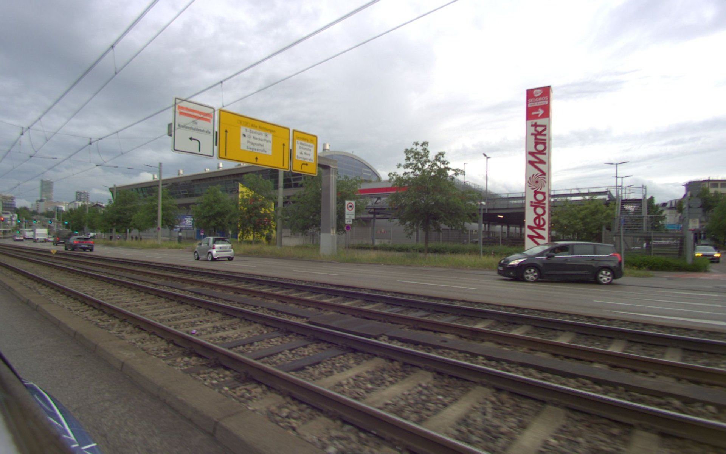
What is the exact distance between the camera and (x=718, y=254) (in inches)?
1309

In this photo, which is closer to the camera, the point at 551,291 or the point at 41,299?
the point at 41,299

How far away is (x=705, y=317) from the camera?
7.14 metres

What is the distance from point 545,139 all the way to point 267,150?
16056 millimetres

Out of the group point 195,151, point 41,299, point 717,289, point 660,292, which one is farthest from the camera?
point 195,151

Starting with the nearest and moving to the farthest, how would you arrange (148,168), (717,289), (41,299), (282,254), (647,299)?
(41,299) → (647,299) → (717,289) → (282,254) → (148,168)

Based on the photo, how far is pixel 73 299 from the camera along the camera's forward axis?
9.03 meters

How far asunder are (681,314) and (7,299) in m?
14.8

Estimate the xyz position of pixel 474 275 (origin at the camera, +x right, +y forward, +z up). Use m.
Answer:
(5.61, 18.03, -2.30)

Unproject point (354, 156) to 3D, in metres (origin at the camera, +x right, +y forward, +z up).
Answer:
(-0.66, 73.18, 12.99)

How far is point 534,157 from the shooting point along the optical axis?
20.8m

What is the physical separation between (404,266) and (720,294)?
535 inches

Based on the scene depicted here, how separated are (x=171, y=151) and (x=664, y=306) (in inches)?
795

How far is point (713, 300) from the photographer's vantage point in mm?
10114

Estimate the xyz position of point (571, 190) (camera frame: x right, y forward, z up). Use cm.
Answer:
(1759, 3095, 281)

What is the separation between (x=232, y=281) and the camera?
12.8 metres

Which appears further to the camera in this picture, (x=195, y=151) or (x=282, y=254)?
(x=282, y=254)

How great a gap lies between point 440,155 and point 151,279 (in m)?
18.6

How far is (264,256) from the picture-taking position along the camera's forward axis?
3072 centimetres

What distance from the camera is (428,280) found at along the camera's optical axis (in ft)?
47.9

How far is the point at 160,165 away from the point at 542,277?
170 ft

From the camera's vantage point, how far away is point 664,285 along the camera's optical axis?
14.2m

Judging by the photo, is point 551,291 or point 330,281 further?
point 330,281
